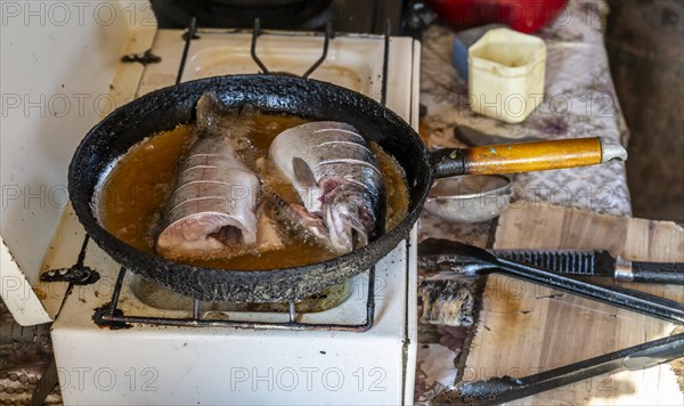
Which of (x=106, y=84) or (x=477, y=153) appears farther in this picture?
(x=106, y=84)

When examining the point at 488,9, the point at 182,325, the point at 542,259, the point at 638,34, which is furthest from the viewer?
the point at 638,34

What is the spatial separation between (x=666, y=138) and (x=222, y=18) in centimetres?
138

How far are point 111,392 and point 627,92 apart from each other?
1.81 metres

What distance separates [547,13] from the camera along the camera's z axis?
1874 millimetres

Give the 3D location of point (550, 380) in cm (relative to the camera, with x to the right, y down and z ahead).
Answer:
(31, 26, 119)

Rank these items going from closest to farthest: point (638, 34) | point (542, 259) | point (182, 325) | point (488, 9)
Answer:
point (182, 325) < point (542, 259) < point (488, 9) < point (638, 34)

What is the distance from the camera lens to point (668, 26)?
2.22 m

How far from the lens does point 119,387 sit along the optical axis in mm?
1154

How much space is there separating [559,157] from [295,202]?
0.38 metres

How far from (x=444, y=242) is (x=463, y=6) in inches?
29.3

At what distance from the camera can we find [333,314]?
1.13 meters

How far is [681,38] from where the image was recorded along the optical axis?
2.20m

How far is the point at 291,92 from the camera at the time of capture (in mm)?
1318

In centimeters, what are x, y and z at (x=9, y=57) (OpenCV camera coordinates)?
(-48, -21, 117)

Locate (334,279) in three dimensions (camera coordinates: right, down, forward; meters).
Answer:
(-0.01, 0.10, 1.03)

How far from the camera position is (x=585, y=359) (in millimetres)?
1238

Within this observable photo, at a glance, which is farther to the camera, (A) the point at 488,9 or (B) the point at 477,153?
(A) the point at 488,9

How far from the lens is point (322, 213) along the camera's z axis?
112 cm

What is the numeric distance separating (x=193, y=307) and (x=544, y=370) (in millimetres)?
538

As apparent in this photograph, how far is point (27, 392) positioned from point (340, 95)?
67 centimetres

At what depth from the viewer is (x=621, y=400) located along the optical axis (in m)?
1.20
